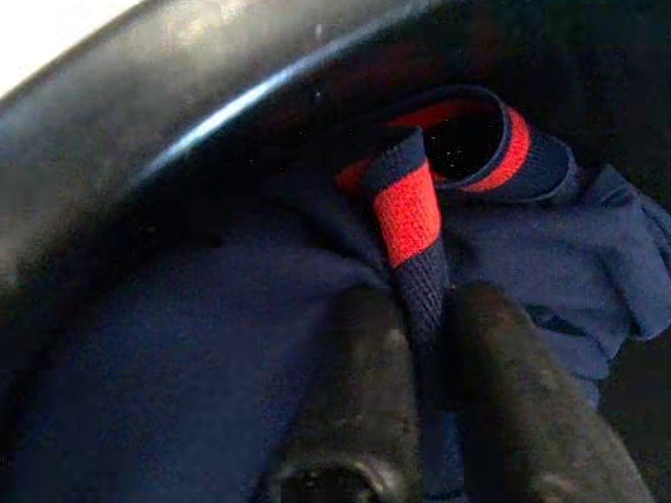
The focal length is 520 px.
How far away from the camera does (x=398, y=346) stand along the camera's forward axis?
72 mm

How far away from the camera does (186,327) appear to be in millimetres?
88

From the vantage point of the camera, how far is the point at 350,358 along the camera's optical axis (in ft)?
0.226

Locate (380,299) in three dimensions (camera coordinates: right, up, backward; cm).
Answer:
(0.8, -0.8, -8.5)

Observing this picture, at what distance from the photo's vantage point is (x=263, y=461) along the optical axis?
0.267 feet

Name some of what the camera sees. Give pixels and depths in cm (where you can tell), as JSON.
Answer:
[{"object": "red-and-navy striped band", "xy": [409, 224]}, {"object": "navy garment", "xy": [253, 346], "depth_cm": 8.7}]

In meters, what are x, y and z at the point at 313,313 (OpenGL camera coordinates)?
(-0.004, -0.011, -0.088)

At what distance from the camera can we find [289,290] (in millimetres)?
90

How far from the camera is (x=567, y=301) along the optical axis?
139mm

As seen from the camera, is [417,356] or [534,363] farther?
[417,356]

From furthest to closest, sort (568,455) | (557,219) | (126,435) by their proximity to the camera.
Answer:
(557,219)
(126,435)
(568,455)

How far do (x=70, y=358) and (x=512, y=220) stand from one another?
103 mm

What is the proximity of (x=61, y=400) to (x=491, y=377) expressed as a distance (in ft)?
0.222

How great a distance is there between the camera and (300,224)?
0.317 feet

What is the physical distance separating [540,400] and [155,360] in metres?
0.060

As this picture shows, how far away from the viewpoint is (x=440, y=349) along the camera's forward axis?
0.087m

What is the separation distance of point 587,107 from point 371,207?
8.3 cm

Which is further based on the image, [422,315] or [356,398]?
[422,315]
